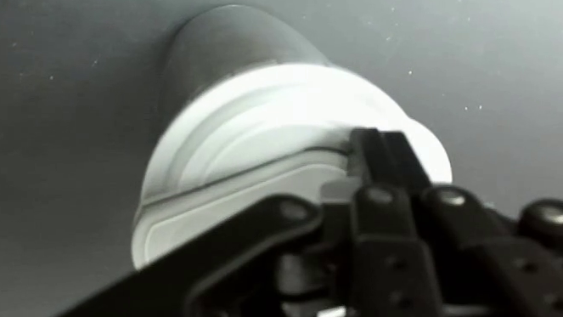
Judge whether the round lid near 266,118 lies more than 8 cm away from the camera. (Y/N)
Y
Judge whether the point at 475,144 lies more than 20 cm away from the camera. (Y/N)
Y
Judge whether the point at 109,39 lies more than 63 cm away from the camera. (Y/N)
N
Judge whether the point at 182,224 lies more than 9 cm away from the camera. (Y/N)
Y
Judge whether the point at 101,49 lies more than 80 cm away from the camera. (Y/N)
N
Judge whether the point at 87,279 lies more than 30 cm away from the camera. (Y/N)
Y
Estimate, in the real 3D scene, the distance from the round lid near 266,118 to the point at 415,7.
approximately 27.1 cm
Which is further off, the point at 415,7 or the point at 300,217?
the point at 415,7
